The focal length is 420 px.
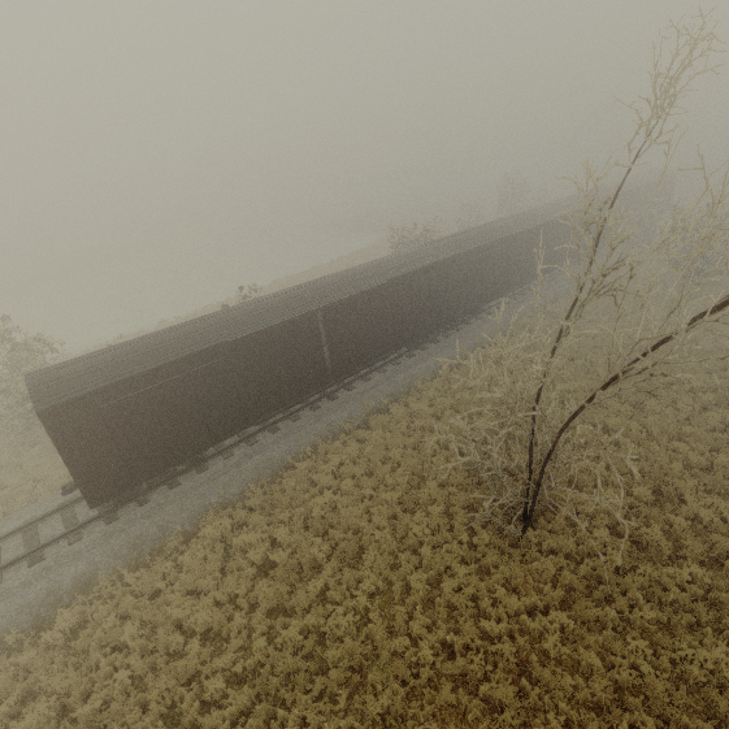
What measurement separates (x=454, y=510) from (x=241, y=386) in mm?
8608

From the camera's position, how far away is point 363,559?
12534 millimetres

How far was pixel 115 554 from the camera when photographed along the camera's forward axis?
13.4 meters

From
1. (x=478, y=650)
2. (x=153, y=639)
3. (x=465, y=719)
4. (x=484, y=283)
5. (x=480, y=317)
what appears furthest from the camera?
(x=480, y=317)

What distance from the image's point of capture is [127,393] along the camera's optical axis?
515 inches

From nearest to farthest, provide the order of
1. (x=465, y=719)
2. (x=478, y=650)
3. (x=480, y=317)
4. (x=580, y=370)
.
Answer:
(x=465, y=719)
(x=478, y=650)
(x=580, y=370)
(x=480, y=317)

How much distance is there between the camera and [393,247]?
1277 inches

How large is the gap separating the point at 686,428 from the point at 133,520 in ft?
64.6

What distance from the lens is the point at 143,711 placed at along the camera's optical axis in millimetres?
9954

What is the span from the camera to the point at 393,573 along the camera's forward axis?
11.9 metres

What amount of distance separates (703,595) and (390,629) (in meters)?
7.83

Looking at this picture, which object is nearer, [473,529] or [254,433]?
[473,529]

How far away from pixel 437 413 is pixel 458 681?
1009 cm

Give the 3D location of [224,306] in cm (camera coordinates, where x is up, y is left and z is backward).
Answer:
(299, 703, -2116)

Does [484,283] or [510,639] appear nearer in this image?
[510,639]

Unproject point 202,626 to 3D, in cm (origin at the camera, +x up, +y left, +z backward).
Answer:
(-680, 419, -1126)

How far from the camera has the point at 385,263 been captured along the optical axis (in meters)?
20.4

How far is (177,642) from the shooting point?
11194mm

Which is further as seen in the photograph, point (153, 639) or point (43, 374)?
point (43, 374)

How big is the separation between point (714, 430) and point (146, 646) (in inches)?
772
